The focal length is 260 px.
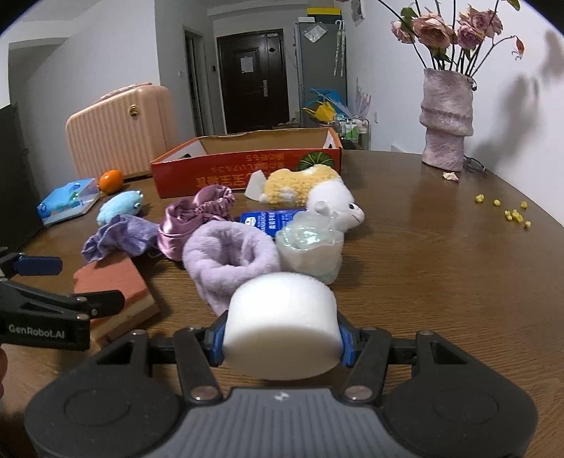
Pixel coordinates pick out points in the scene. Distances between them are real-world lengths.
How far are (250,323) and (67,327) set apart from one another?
9.8 cm

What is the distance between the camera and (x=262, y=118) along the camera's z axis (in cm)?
437.8

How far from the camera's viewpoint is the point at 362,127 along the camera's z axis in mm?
1833

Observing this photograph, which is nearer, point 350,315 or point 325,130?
point 350,315

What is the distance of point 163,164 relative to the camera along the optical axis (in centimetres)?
40.2

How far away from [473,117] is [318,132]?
534 millimetres

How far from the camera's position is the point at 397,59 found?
1064 millimetres

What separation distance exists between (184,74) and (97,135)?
10.078 ft

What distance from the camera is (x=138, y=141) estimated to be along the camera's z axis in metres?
0.522

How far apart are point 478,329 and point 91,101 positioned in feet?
12.094

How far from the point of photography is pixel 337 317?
0.385ft

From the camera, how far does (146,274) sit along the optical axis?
0.861ft

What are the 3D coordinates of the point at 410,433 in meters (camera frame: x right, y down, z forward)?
(0.026, 0.036, 0.039)

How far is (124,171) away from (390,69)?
153.6 cm

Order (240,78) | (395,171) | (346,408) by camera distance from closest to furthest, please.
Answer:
1. (346,408)
2. (395,171)
3. (240,78)

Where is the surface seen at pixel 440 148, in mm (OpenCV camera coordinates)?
(365, -244, 492)

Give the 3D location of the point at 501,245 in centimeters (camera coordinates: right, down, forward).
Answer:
(29.4, -1.2, 26.1)

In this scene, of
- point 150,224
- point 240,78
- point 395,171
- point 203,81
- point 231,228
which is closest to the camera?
point 231,228

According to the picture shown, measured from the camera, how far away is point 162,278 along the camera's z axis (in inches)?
10.07

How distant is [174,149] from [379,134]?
1609 millimetres

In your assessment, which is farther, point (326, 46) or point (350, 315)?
point (326, 46)

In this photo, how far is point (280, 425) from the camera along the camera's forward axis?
0.046 m

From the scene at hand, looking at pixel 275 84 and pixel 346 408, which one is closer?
pixel 346 408
